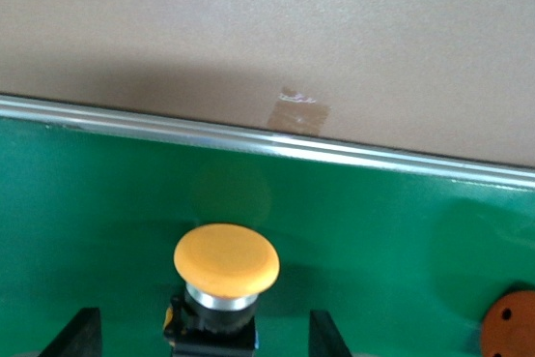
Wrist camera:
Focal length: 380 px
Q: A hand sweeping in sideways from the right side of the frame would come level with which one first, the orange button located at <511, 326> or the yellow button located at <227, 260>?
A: the orange button
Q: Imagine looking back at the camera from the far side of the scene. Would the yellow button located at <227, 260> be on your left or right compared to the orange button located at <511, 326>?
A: right
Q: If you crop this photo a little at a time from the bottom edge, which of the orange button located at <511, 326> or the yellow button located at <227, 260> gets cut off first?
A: the orange button
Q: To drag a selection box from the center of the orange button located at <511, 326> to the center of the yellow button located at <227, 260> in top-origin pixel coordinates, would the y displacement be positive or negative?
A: negative
